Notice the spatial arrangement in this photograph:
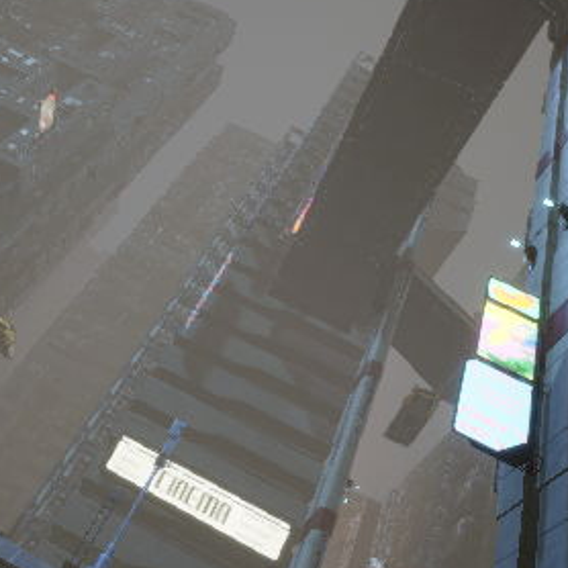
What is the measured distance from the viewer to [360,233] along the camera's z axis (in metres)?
41.5

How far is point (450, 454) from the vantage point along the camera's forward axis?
182 feet

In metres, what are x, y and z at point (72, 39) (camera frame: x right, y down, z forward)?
(-23.01, -26.04, 68.89)

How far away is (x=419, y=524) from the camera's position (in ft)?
175

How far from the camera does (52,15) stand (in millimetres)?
70866

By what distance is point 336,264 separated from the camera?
4336cm

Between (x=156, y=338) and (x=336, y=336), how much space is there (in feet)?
44.8

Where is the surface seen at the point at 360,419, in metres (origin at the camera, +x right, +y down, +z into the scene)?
(3.17, 6.20, 30.19)

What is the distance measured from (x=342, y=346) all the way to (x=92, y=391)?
33222 mm

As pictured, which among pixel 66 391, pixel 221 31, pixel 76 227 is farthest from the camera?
pixel 221 31

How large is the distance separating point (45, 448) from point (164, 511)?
1330 inches

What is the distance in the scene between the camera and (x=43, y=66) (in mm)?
58259

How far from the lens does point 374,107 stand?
36.6m

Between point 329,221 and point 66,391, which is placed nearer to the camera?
point 329,221

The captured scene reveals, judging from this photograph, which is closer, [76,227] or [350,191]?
[350,191]

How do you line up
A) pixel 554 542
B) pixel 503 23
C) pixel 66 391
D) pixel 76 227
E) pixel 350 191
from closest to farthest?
pixel 554 542 → pixel 503 23 → pixel 350 191 → pixel 76 227 → pixel 66 391

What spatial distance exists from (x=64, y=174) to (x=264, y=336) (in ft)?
75.5

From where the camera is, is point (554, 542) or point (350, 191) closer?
point (554, 542)

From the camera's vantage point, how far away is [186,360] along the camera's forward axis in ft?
134

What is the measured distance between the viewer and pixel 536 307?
584 inches

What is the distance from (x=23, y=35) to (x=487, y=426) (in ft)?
231

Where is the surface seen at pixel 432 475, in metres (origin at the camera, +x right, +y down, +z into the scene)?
(11.68, 15.99, 56.34)

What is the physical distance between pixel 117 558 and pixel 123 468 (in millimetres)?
4800
